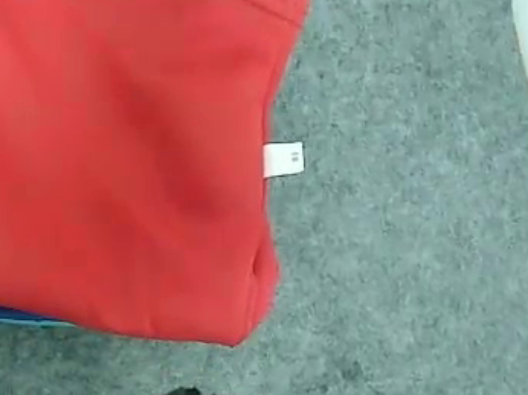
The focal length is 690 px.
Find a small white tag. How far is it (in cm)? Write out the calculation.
Location: (283, 159)
Edge pixels: (262, 161), (303, 159)
Apparent size = √((303 − 262)² + (161 − 159)²) = 41 px
Real size ≈ 1.6 cm
Depth = focal length × real size ÷ apparent size = 690 × 1.6 ÷ 41 = 26.9 cm
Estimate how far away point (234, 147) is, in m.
0.270
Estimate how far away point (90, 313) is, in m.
0.254
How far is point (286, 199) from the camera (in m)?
0.370
